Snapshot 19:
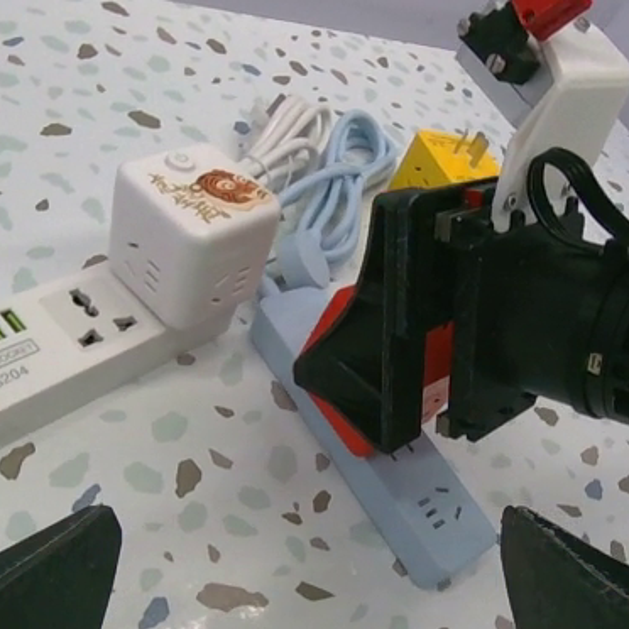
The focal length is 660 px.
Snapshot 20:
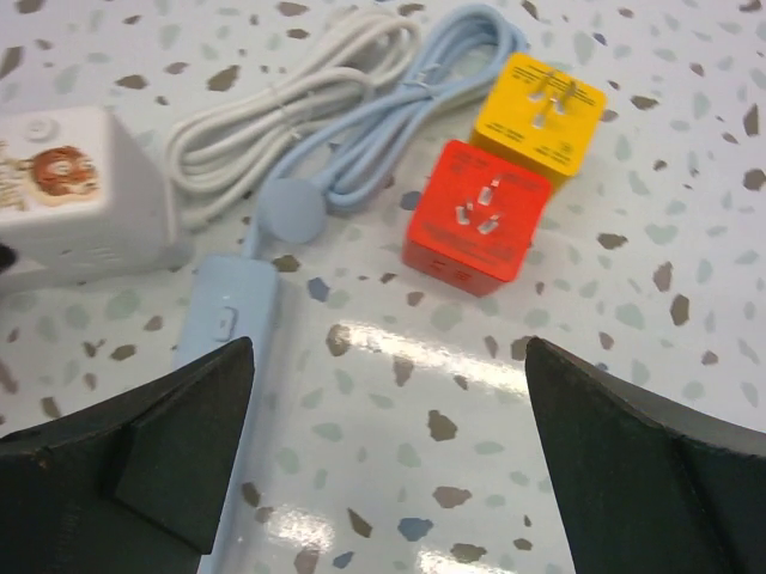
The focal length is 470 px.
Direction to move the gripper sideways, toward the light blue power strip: left.
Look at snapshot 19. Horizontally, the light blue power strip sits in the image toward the right.
